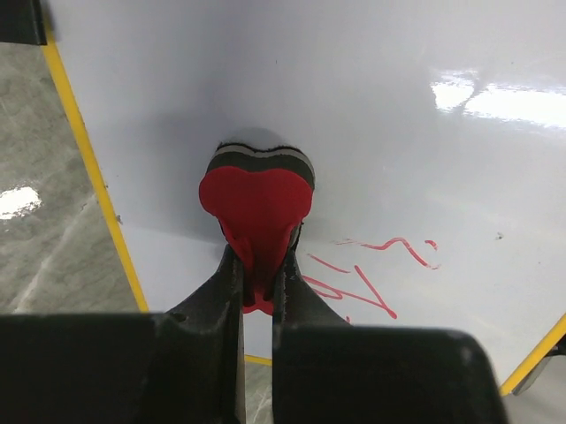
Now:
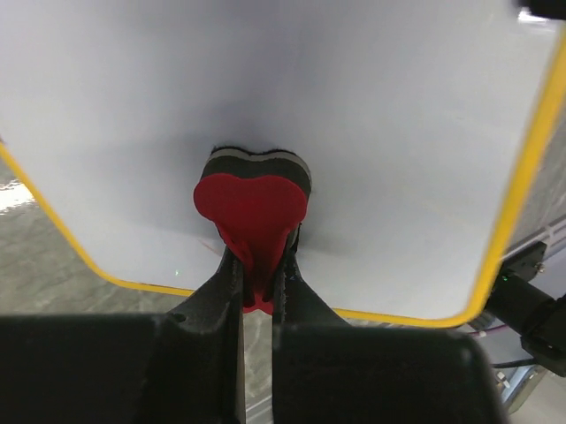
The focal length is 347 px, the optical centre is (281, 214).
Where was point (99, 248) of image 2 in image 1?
hidden
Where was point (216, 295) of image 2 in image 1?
on the gripper
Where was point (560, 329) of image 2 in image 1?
out of view
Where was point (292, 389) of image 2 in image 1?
on the gripper
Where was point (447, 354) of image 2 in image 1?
on the gripper
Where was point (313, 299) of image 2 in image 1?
on the gripper
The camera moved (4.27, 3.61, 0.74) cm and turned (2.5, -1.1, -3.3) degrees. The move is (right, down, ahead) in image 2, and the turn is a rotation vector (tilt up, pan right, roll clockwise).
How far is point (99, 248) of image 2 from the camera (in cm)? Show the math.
In image 1: hidden, so can't triangulate
Depth ≈ 17.7 cm
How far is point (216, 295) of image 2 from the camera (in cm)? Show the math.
In image 1: it moves with the camera, so can't triangulate
Depth ≈ 9.1 cm
